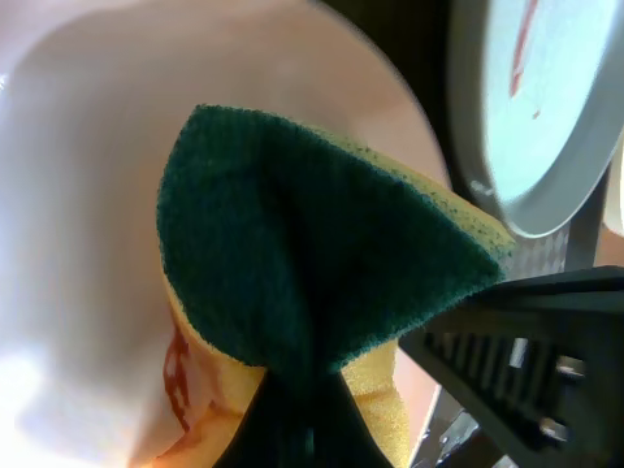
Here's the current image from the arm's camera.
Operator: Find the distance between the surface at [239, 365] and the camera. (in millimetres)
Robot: 86 millimetres.
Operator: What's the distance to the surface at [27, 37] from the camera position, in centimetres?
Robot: 8.6 centimetres.
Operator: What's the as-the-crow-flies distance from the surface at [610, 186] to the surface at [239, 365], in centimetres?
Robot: 32.5 centimetres.
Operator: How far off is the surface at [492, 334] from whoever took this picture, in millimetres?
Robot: 144 millimetres.
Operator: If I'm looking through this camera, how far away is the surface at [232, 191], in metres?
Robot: 0.076 metres.
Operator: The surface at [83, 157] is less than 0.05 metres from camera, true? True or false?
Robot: False.
